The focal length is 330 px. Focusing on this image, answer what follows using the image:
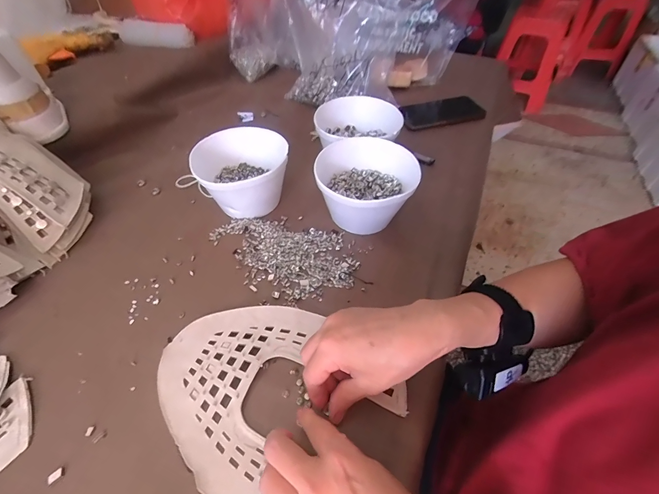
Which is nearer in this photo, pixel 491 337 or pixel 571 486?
pixel 571 486

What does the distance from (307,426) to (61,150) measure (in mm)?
516

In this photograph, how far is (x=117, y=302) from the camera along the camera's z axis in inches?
15.09

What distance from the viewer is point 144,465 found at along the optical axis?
0.913 ft

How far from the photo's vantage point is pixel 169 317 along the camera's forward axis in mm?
369

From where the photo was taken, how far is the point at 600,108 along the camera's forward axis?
1.925m

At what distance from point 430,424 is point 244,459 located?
0.166 metres

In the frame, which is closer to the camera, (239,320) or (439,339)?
(439,339)

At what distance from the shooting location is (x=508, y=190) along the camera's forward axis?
4.912ft

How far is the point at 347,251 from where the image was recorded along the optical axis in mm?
427

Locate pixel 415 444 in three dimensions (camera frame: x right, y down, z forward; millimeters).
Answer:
(75, 172, 289)

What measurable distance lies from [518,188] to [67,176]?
5.352ft

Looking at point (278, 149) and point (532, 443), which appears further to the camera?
point (278, 149)

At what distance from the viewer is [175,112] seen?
0.656 meters

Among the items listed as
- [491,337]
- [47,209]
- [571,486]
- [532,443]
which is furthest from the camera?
[47,209]

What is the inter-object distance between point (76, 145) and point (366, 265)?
1.543ft

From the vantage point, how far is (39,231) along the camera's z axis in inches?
16.11

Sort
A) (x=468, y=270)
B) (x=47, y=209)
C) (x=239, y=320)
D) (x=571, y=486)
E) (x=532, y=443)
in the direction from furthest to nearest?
(x=468, y=270), (x=47, y=209), (x=239, y=320), (x=532, y=443), (x=571, y=486)

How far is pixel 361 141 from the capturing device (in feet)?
1.486

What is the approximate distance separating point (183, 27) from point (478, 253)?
3.828 feet

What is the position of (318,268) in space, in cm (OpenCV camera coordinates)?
(-1.4, 2.6, 41.1)

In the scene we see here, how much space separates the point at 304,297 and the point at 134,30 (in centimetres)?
71.6

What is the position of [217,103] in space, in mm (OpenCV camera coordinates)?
(-234, -302, 692)
